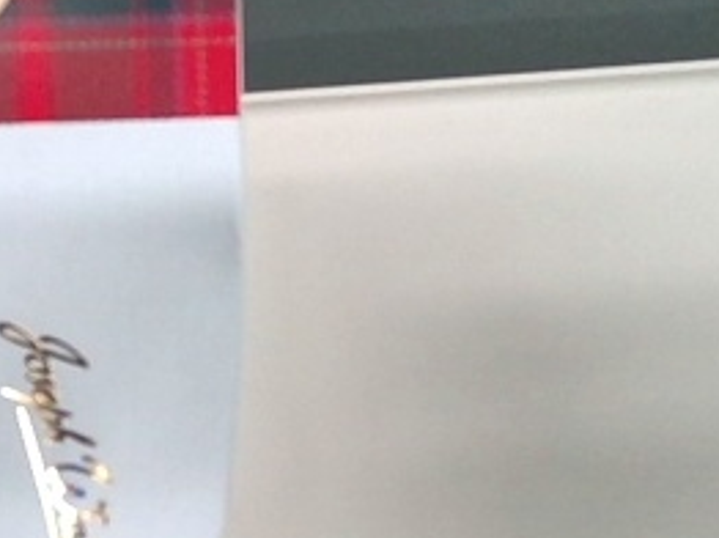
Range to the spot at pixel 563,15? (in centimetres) Approx. 41.9 centimetres
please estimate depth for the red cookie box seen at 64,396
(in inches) Approx. 4.2 inches
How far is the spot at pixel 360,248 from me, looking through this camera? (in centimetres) Approx. 41.0 centimetres
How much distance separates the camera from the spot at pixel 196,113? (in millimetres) Approx. 108 millimetres
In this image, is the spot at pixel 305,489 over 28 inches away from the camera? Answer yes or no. No
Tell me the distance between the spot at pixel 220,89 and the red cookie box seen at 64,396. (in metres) Approx. 0.035 metres
